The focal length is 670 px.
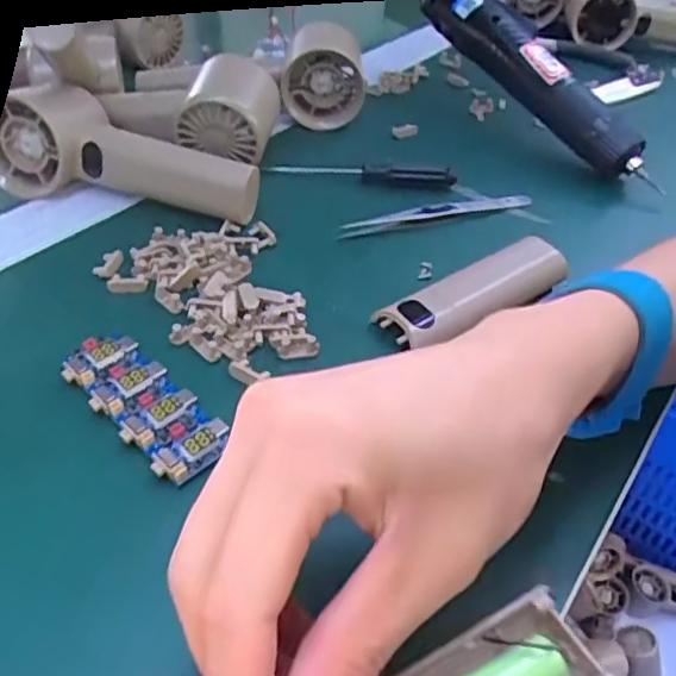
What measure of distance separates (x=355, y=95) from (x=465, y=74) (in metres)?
0.123

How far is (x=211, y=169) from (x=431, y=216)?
12.9cm

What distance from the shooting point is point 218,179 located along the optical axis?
367mm

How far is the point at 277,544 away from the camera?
0.148 meters

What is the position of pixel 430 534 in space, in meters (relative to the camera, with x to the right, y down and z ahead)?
(0.022, 0.048, 0.162)

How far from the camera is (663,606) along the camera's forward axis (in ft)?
3.046

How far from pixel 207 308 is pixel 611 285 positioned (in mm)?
182

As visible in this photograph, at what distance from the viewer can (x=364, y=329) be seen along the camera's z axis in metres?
0.329

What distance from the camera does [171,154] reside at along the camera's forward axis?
0.371 metres

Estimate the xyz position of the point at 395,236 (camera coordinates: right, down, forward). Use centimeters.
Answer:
(3.3, -5.8, 38.1)

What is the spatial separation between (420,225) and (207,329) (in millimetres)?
149

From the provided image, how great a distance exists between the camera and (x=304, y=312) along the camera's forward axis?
0.321 meters

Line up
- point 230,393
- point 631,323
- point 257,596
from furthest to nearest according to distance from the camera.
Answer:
point 230,393, point 631,323, point 257,596

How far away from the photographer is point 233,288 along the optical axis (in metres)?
0.331

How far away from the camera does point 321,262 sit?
0.365 m

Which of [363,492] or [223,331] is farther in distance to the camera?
[223,331]

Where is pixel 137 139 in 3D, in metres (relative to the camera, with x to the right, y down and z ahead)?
(-0.111, -0.110, 0.372)

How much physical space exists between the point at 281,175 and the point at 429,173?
0.093 m

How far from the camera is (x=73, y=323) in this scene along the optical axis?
0.312 m

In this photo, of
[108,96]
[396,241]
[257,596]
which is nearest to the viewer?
[257,596]

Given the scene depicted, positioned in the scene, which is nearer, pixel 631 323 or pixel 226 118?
pixel 631 323

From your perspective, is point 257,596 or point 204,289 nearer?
point 257,596
